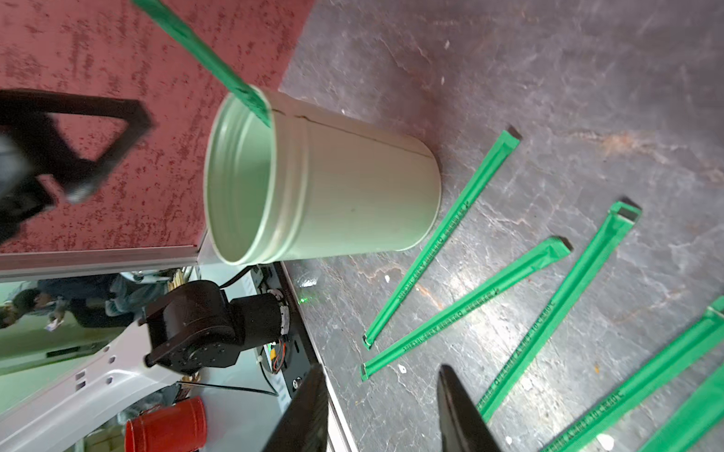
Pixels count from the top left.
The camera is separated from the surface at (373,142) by 22 centimeters.
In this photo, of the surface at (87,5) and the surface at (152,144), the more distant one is the surface at (152,144).
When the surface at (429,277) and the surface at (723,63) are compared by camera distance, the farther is the surface at (429,277).
